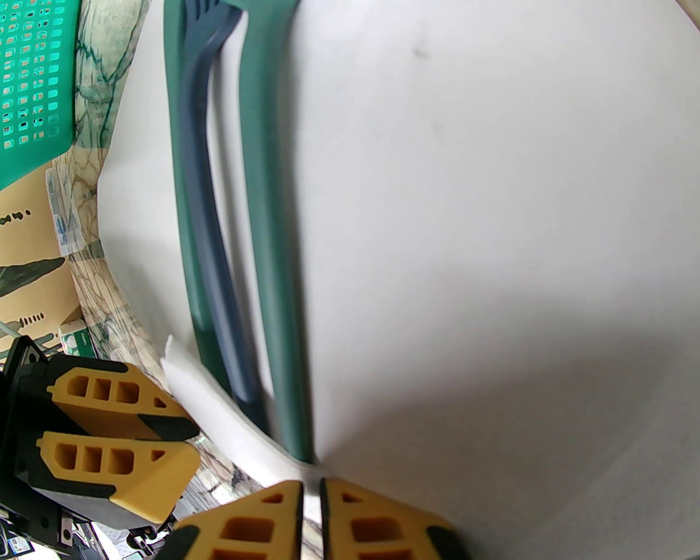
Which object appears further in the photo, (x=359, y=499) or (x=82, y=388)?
(x=82, y=388)

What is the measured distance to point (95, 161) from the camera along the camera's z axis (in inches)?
7.22

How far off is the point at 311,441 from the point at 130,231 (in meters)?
0.12

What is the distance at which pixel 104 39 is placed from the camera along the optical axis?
0.13m

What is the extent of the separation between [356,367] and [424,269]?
0.02 m

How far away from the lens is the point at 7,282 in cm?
46.1

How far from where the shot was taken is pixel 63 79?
193mm

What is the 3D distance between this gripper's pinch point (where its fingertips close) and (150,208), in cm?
10.1

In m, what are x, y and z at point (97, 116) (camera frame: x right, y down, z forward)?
(-0.124, -0.094, 0.162)

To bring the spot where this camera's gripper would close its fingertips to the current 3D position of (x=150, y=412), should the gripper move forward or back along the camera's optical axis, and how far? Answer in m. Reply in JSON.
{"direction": "forward", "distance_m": 0.034}

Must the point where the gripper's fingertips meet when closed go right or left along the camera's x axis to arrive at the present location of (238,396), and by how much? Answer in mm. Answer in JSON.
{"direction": "left", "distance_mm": 23}

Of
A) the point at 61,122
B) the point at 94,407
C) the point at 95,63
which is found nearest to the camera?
the point at 94,407

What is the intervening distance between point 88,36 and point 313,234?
234 millimetres

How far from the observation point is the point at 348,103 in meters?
0.05

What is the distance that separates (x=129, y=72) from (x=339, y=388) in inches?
5.34

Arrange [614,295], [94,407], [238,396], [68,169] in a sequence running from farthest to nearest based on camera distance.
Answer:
[68,169] → [94,407] → [238,396] → [614,295]

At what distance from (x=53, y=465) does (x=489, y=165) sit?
0.488 ft

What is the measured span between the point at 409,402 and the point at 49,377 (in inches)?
5.64

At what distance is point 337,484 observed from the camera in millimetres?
80

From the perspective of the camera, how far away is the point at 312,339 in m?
0.07

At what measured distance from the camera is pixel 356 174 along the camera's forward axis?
0.05 m

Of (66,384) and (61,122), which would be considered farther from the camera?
(61,122)

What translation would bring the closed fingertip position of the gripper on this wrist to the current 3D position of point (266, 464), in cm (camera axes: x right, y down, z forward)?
(-1.7, 0.4, 0.7)

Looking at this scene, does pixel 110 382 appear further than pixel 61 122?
No

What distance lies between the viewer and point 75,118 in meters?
0.21

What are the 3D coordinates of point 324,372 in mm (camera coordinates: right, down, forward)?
(2, 18, 71)

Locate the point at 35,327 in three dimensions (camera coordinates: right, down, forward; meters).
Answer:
(-0.515, 0.082, 0.517)
